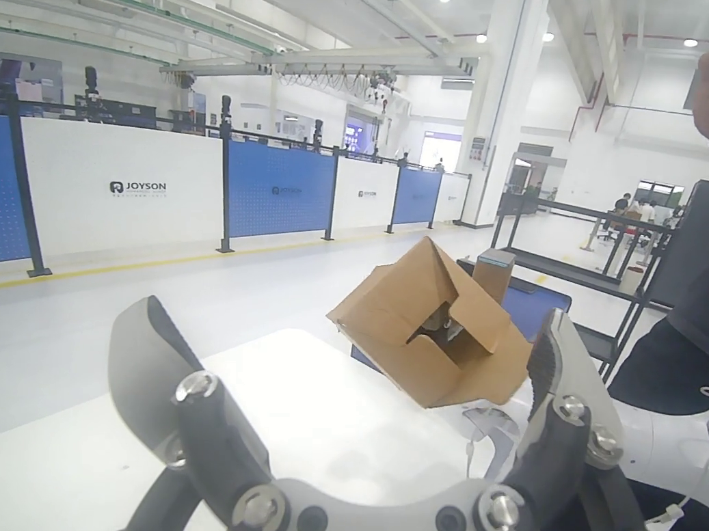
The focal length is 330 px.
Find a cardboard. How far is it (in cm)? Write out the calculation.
Position in the image: (492, 273)
Opposite edges: (474, 268), (509, 280)
Span in pixels = sqrt((509 - 474)**2 + (280 - 268)**2) = 37 px
Real span ~ 8.4 cm
Depth = focal length * real span / span in pixels = 330 * 8.4 / 37 = 74.9 cm
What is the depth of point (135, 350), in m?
0.077
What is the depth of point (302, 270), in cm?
326.7
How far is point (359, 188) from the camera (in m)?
4.431
